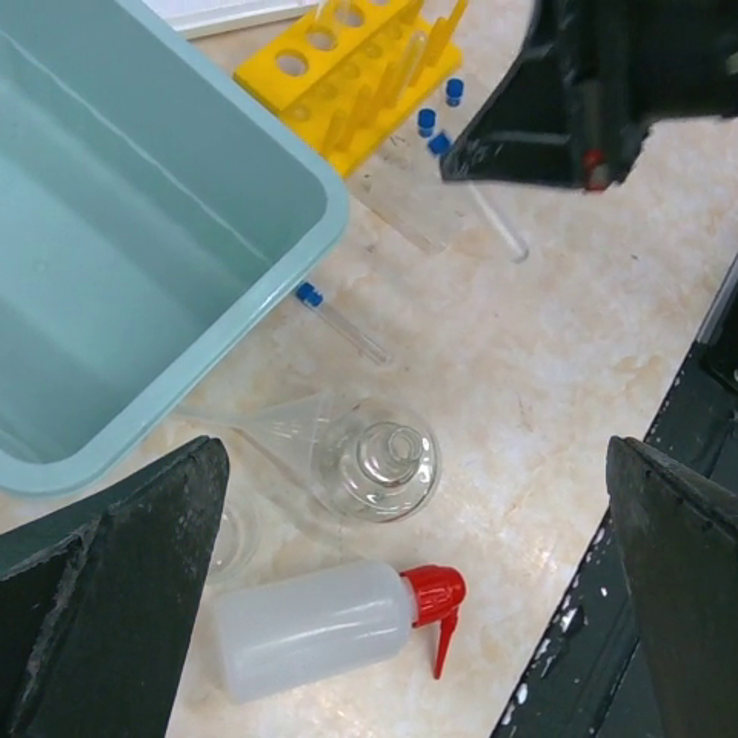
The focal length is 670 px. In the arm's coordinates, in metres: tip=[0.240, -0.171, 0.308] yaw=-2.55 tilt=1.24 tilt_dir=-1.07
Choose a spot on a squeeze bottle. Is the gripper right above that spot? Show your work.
Squeeze bottle: pixel (309, 626)
Going straight down, the gripper lands at: (290, 561)
Offset right in the image ≈ 0.008 m
Offset up in the image ≈ -0.038 m
Image right, in the arm's axes = (cos(yaw), sin(yaw)) = (cos(-2.55), sin(-2.55)) = (-0.830, -0.558)
Image up, in the arm's axes = (-sin(yaw), cos(yaw)) = (0.558, -0.830)
Move = offset right × image right + offset up × image up = 0.008 × (-0.830, -0.558) + (-0.038) × (0.558, -0.830) = (-0.028, 0.027) m
Target = tip + move = (0.240, -0.171) + (-0.028, 0.027) = (0.212, -0.144) m
Distance to move = √((-0.028)² + 0.027²) = 0.039 m
Lined up (within 0.02 m)? 0.039 ≥ 0.02, so no
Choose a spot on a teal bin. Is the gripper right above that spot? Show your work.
Teal bin: pixel (42, 211)
Going straight down, the gripper lands at: (290, 561)
Offset right in the image ≈ -0.178 m
Offset up in the image ≈ 0.214 m
Image right, in the arm's axes = (cos(yaw), sin(yaw)) = (cos(-2.55), sin(-2.55)) = (-0.830, -0.558)
Image up, in the arm's axes = (-sin(yaw), cos(yaw)) = (0.558, -0.830)
Move = offset right × image right + offset up × image up = -0.178 × (-0.830, -0.558) + 0.214 × (0.558, -0.830) = (0.267, -0.078) m
Target = tip + move = (0.240, -0.171) + (0.267, -0.078) = (0.507, -0.249) m
Distance to move = √(0.267² + (-0.078)²) = 0.278 m
Lined up (within 0.02 m)? 0.278 ≥ 0.02, so no
